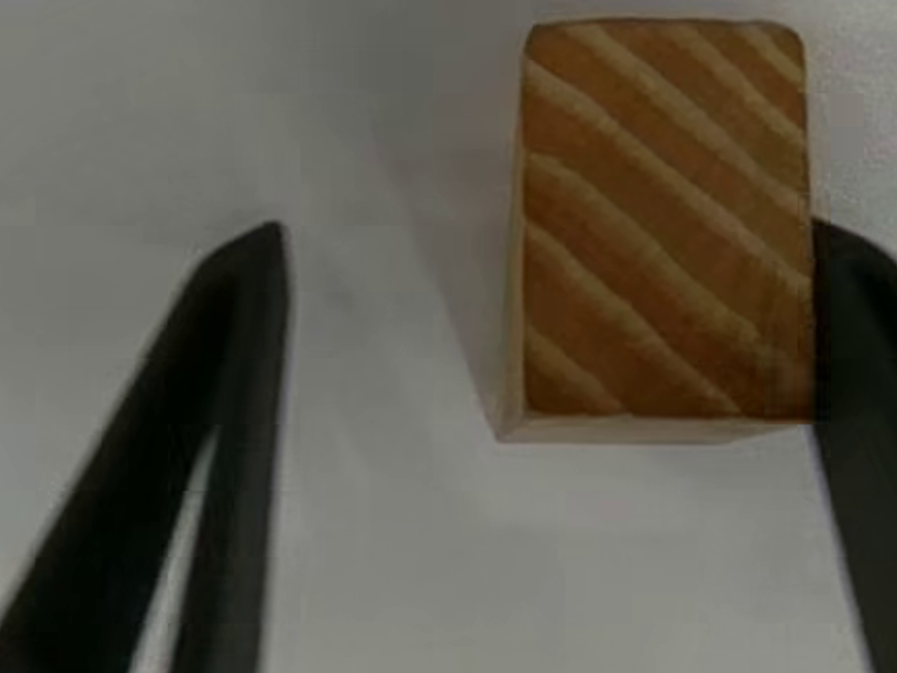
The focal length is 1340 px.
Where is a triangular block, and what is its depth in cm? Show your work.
Location: (666, 222)
Edges: (510, 226), (810, 233)
Size in the image = √((810 - 510)² + (233 - 226)²) = 300 px
True size ≈ 2.6 cm
Depth = focal length · true size / size in the image = 1340 · 2.6 / 300 = 11.6 cm
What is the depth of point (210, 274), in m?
0.121
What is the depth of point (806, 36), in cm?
12.0
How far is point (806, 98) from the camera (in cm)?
11.5
